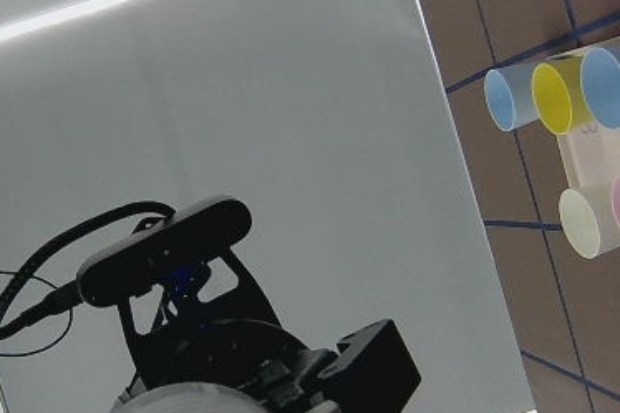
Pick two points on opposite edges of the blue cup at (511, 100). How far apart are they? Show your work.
Real size: about 7.4 cm
Endpoints: (510, 66), (512, 129)
Size in pixels = sqrt((512 - 510)^2 + (129 - 66)^2) = 63 px
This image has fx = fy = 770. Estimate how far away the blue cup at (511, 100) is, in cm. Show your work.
Depth = focal length * real size / size in pixels = 770 * 7.4 / 63 = 90.4 cm
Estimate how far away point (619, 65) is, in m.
0.66
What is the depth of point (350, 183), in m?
2.09
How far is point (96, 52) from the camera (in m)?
2.10
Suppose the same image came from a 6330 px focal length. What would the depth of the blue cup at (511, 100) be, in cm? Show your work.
Depth = focal length * real size / size in pixels = 6330 * 7.4 / 63 = 743.5 cm
